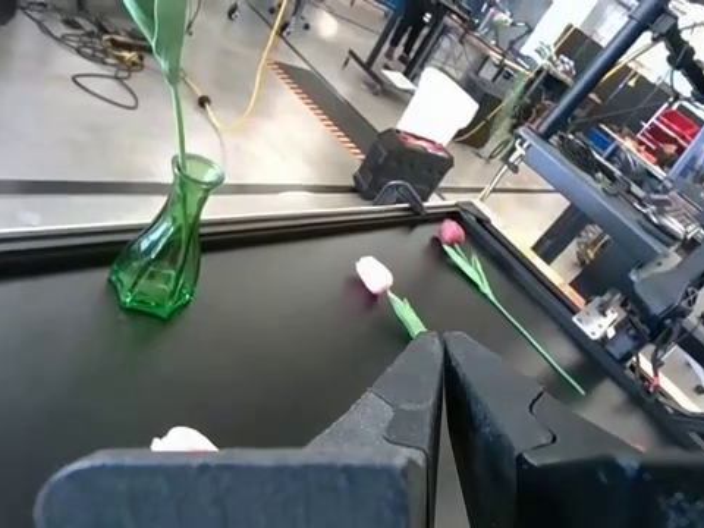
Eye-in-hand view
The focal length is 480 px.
- what depth is point (x=398, y=65) at
(A) 3.0 metres (B) 5.0 metres (C) 8.1 metres
- B
- What's the depth of point (x=590, y=363) in this frame?
(A) 3.2 metres (B) 1.5 metres (C) 0.3 metres (D) 0.7 metres
- D
- depth of point (x=398, y=68)
(A) 8.9 metres (B) 5.0 metres
- B
- Depth-wise, point (x=93, y=173) or point (x=440, y=37): which comes first?
(A) point (x=93, y=173) (B) point (x=440, y=37)
- A
- Which is at a greater distance from the camera, point (x=634, y=222) or point (x=148, y=289)?
(A) point (x=634, y=222) (B) point (x=148, y=289)
- A
